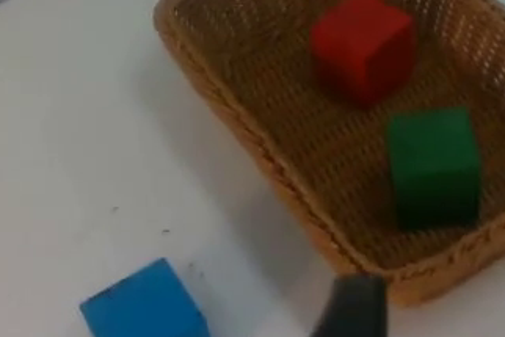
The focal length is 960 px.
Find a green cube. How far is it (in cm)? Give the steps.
Location: (430, 143)
Edge pixels: (429, 112), (442, 226)
Apparent size = sqrt((442 - 429)^2 + (226 - 112)^2) = 115 px
True size: about 6.7 cm
Distance = focal length * true size / apparent size = 960 * 6.7 / 115 = 55.9 cm
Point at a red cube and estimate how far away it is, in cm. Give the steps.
Location: (364, 36)
Edge pixels: (317, 24), (410, 75)
Apparent size = sqrt((410 - 317)^2 + (75 - 24)^2) = 106 px
True size: about 7.4 cm
Distance = focal length * true size / apparent size = 960 * 7.4 / 106 = 67.0 cm
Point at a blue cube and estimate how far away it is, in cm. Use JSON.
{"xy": [148, 326], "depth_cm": 48.8}
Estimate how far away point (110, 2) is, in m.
0.755
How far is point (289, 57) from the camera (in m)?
0.681
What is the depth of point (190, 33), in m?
0.652
